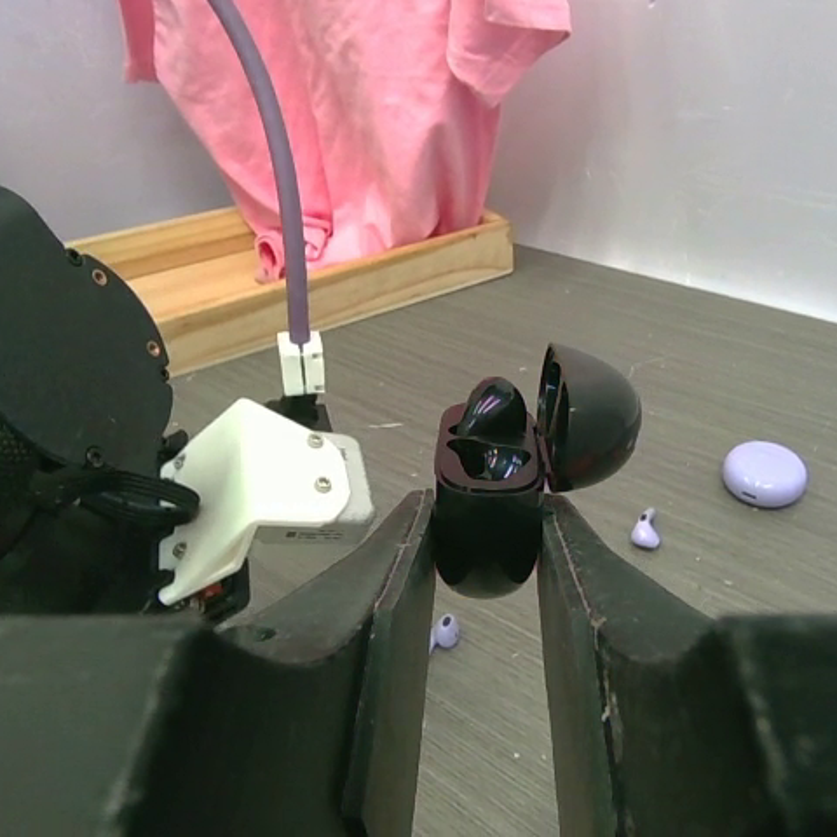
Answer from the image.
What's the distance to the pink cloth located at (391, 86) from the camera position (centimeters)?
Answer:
56.8cm.
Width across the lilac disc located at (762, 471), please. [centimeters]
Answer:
4.8cm.
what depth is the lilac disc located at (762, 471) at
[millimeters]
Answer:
411mm.
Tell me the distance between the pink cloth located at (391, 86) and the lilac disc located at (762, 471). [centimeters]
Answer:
42.8cm.
